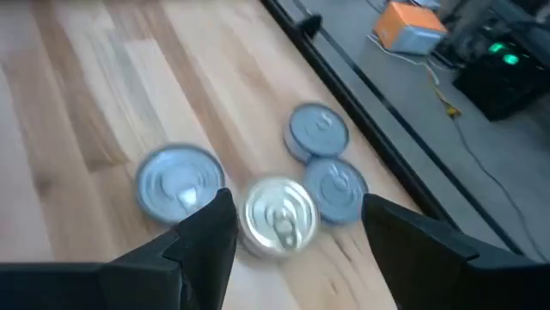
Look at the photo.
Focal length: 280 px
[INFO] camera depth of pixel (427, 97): 2.158 meters
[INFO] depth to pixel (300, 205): 0.290 meters
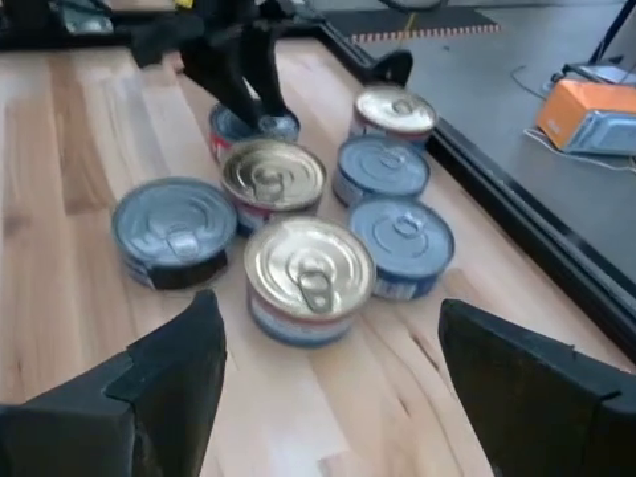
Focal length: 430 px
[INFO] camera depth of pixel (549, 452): 0.069 meters
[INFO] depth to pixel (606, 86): 2.329 meters
